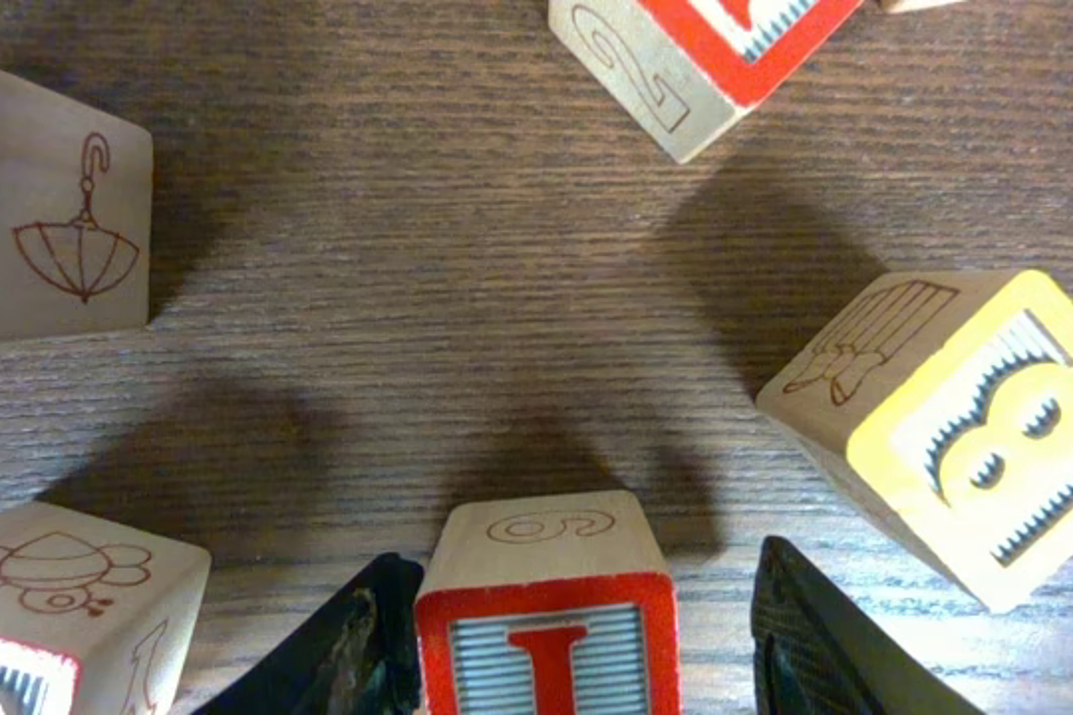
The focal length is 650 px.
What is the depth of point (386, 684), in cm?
8.5
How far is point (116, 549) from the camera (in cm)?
9.5
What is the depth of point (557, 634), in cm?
7.4
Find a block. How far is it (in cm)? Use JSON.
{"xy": [958, 400], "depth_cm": 7.3}
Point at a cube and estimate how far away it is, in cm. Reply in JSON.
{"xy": [545, 606], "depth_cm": 7.4}
